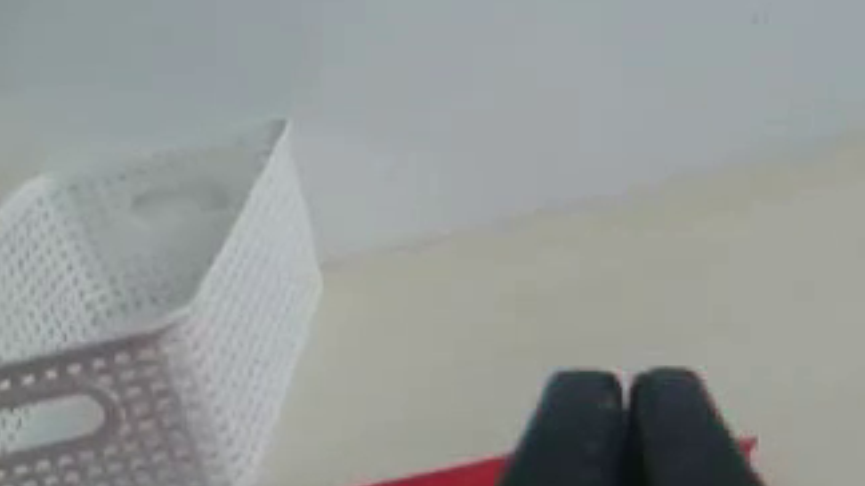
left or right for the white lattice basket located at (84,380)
left
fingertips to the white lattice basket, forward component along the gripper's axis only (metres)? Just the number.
0.338
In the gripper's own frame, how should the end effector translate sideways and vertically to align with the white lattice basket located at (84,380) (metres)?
0.199 to the left and 0.206 down
